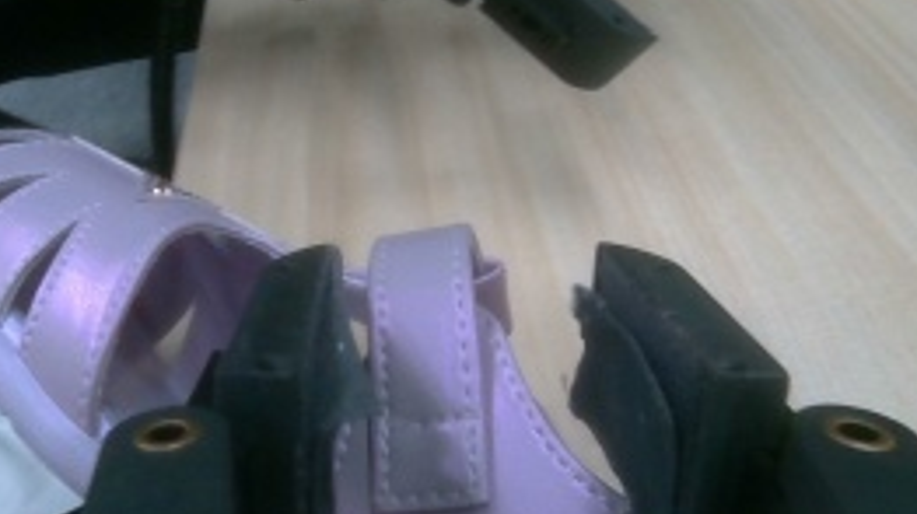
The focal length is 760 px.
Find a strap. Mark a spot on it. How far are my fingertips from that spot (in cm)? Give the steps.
Where the fingertips would meet: pixel (454, 299), depth ≈ 11.2 cm
Strap: pixel (428, 428), depth ≈ 9.3 cm
Ahead = object depth - fingertip depth = 9.3 - 11.2 = -1.9 cm
Right of the fingertips ≈ -0.5 cm
Down from the fingertips ≈ 1.5 cm
Distance = sqrt(ahead^2 + right^2 + down^2) = sqrt((-1.9)^2 + (-0.5)^2 + 1.5^2) = 2.5 cm
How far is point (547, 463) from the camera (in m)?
0.091
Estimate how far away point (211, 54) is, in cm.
29.6
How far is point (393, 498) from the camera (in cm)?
9.0
